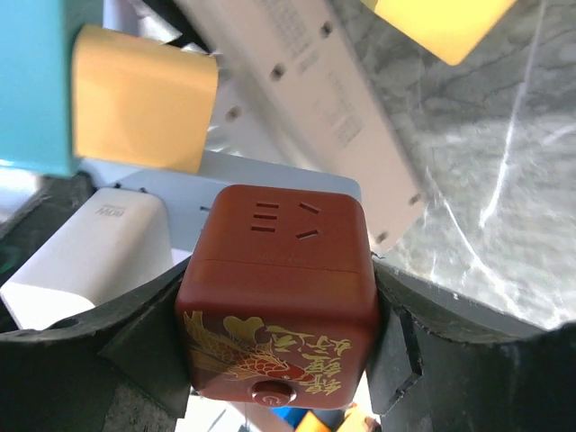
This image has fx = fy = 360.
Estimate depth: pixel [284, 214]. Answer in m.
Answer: 0.11 m
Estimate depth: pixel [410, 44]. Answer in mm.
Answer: 144 mm
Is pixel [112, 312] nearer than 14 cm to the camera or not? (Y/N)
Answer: Y
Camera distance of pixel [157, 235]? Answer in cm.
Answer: 15 cm
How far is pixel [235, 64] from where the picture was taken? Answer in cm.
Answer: 14 cm
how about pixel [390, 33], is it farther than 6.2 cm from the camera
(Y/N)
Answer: Y
